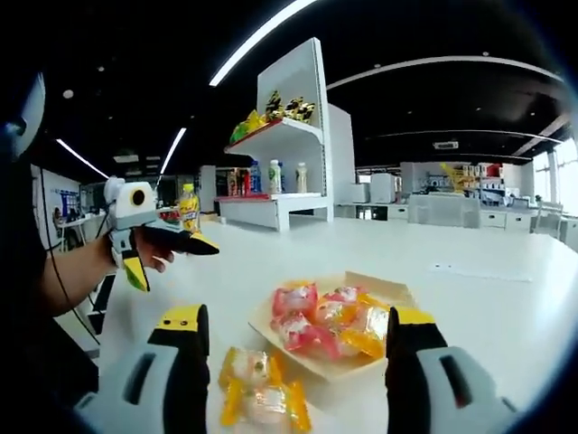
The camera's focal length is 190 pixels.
camera-to-spot at pixel column 345, row 194 distance (centimeters): 274.2
camera-to-spot at pixel column 150, row 300 distance (centimeters): 23.9
camera-to-spot at pixel column 438, row 258 distance (centimeters): 39.0
camera-to-spot at pixel column 222, row 211 distance (centimeters): 126.7
camera-to-spot at pixel column 268, row 223 distance (centimeters): 88.5
